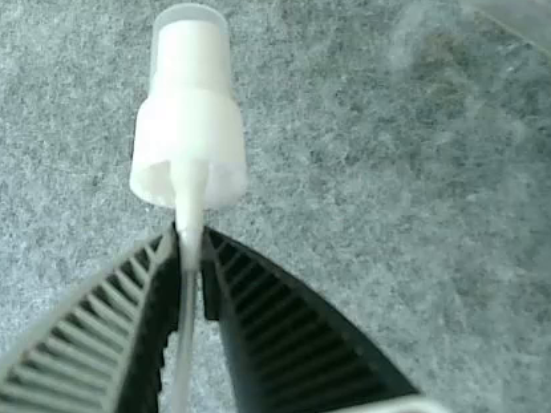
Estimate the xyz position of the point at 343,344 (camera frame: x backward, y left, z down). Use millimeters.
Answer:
(-98, -11, 22)

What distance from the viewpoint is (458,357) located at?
0.588ft

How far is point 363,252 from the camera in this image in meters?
0.184

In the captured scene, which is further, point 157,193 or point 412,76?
point 412,76

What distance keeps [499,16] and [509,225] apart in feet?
0.192

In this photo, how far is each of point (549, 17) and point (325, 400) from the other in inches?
5.11

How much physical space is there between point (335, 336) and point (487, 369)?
0.314 feet

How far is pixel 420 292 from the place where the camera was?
0.592ft

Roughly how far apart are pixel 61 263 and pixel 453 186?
138 millimetres

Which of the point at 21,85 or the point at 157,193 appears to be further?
the point at 21,85

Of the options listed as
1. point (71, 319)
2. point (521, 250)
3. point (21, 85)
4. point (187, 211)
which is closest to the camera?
point (71, 319)

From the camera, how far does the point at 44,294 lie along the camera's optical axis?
22.0cm

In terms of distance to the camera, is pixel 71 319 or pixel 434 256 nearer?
pixel 71 319

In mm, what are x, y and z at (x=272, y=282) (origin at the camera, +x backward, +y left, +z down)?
(-114, 1, 14)

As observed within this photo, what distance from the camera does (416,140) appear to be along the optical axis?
17.8 cm

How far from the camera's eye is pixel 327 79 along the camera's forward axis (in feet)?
0.603

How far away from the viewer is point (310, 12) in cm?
18.4

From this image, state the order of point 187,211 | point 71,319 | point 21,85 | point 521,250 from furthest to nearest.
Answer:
point 21,85
point 521,250
point 187,211
point 71,319

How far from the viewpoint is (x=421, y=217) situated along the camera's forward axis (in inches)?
7.05

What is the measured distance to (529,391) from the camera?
17.5cm

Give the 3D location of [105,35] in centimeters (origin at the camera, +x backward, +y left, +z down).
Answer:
(-20.6, 6.0, -6.1)

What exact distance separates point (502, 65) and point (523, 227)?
0.046 metres

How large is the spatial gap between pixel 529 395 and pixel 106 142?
153 mm
